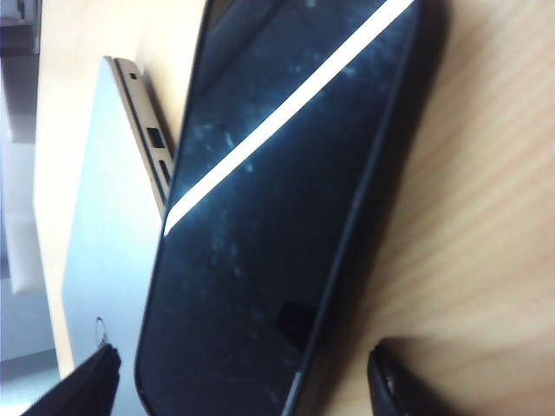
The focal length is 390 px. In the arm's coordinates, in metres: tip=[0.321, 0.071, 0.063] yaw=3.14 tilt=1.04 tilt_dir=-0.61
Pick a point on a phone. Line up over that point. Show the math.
Phone: pixel (286, 199)
Spot straight below the gripper: (284, 349)
Offset right in the picture ≈ 0.000 m
Offset up in the picture ≈ 0.039 m
Picture right, in the arm's axes = (cos(yaw), sin(yaw)) = (cos(3.14), sin(3.14)) = (-1.000, 0.002)
Picture up, in the arm's axes = (-sin(yaw), cos(yaw)) = (-0.002, -1.000)
Move = offset right × picture right + offset up × picture up = 0.000 × (-1.000, 0.002) + 0.039 × (-0.002, -1.000) = (0.000, -0.039) m
Goal = tip + move = (0.321, 0.071) + (0.000, -0.039) = (0.321, 0.032) m
Distance to move = √(0.000² + (-0.039)²) = 0.039 m
Lined up to begin with (within 0.02 m)? 0.039 ≥ 0.02, so no
